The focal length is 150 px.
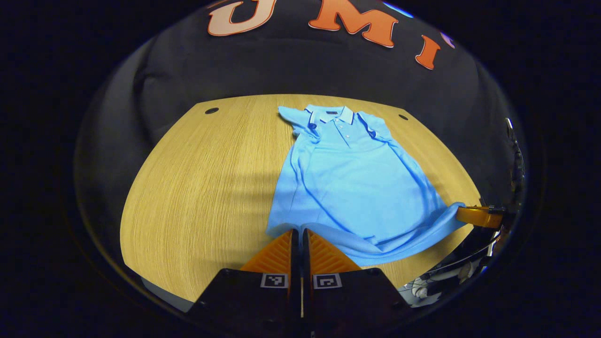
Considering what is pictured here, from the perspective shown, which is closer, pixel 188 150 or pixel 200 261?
pixel 200 261

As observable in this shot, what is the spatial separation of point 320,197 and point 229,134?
0.29 meters

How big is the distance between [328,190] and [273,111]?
358 mm

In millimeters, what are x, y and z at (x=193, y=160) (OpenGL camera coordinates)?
(-247, 29, -283)

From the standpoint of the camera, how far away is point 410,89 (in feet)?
1.67

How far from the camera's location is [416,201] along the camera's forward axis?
0.23 meters

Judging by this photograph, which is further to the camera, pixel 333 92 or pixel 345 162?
pixel 333 92

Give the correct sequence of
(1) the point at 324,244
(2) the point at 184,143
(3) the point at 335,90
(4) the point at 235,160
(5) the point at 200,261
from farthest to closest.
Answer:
(3) the point at 335,90 → (2) the point at 184,143 → (4) the point at 235,160 → (5) the point at 200,261 → (1) the point at 324,244

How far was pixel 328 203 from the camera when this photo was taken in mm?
231

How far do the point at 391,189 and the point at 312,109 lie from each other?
1.207 ft

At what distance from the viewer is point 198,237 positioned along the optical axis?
175 millimetres

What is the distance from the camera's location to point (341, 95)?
589mm

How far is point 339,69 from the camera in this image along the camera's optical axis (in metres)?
0.46

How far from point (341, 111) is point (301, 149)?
0.960ft

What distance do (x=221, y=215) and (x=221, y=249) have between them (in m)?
0.07

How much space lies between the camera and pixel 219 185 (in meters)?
0.25

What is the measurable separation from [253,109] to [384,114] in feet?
1.73

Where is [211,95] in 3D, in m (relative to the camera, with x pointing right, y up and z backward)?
(-0.397, 0.387, -0.508)

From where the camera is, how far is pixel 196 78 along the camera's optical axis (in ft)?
1.30

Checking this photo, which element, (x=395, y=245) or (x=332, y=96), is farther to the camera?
(x=332, y=96)

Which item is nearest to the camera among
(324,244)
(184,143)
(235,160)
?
(324,244)

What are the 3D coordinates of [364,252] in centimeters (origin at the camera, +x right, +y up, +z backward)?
(8.8, -12.7, -16.4)

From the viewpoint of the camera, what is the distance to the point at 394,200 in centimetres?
23.9
